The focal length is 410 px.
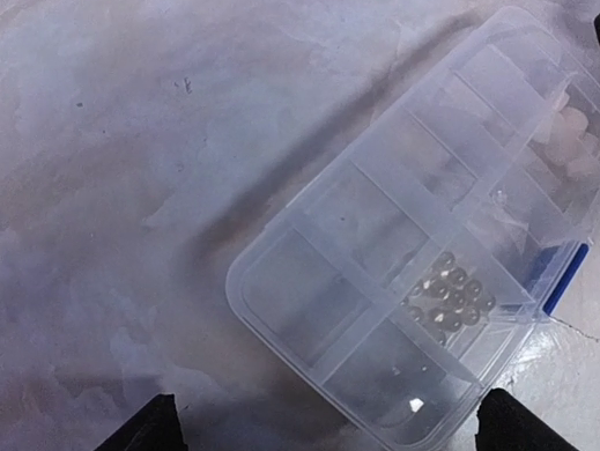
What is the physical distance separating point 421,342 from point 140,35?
0.131 metres

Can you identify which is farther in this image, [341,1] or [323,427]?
[341,1]

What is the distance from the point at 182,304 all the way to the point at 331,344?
41mm

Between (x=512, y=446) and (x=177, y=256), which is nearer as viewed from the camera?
(x=512, y=446)

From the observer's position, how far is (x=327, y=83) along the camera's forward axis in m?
0.120

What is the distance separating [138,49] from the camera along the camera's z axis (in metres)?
0.120

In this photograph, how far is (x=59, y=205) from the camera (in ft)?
0.357

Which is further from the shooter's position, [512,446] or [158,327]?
[158,327]

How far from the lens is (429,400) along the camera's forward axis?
10.4 centimetres

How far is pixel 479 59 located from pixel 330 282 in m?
0.093

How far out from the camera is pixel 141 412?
8.4 centimetres

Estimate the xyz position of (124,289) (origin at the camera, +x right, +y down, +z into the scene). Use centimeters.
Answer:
(-4.9, 1.8, 10.6)

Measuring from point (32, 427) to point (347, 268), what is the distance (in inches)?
4.25

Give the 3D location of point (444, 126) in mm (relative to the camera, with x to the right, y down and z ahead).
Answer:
(45, -31, 120)

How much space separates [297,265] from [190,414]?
5.1 centimetres

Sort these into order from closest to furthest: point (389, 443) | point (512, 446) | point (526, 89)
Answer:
point (512, 446)
point (389, 443)
point (526, 89)

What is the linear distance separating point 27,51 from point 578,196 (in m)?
0.205

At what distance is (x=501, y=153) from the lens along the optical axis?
120 mm

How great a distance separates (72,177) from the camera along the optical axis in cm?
11.1

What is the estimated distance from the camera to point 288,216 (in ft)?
0.368

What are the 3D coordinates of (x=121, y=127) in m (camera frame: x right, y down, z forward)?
(-0.055, -0.029, 0.114)

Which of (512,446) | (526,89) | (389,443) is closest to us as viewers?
(512,446)

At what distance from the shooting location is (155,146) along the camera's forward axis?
114 mm
